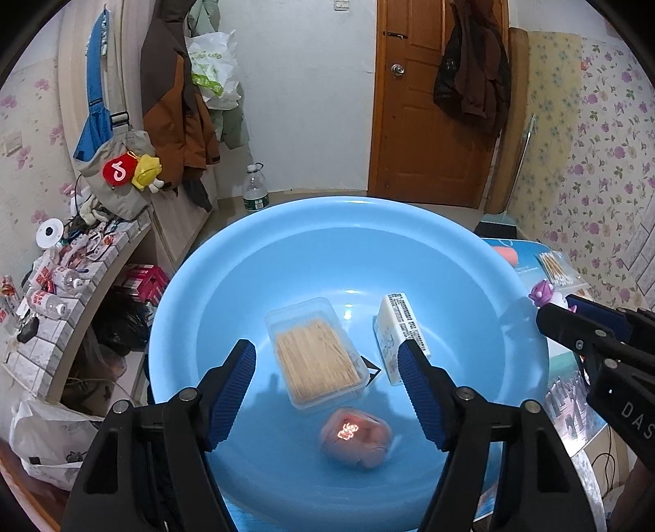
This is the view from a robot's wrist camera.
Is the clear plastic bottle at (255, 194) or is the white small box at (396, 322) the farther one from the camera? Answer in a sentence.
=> Of the clear plastic bottle at (255, 194) and the white small box at (396, 322), the one sitting further away is the clear plastic bottle.
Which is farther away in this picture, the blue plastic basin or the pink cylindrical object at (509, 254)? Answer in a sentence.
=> Looking at the blue plastic basin and the pink cylindrical object at (509, 254), the one further back is the pink cylindrical object.
